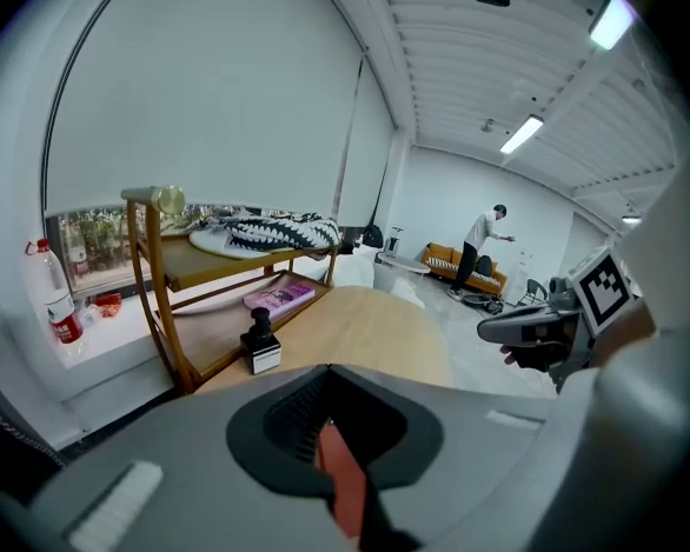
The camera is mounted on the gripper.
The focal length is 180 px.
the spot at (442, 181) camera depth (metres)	3.421
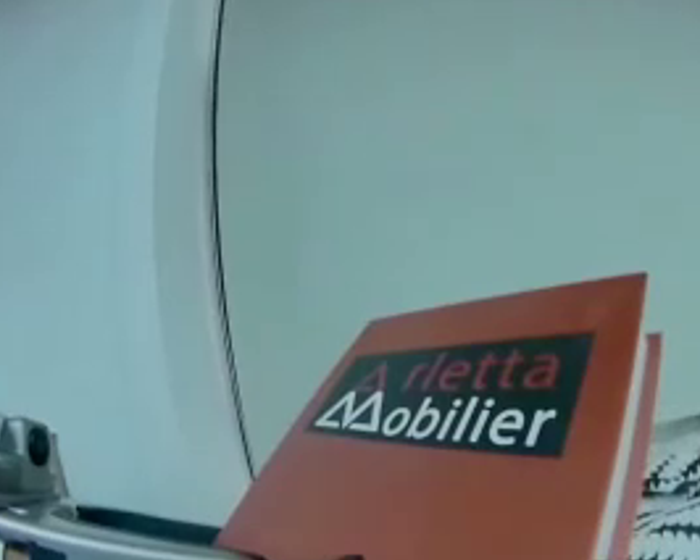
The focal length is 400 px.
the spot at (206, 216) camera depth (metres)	1.015
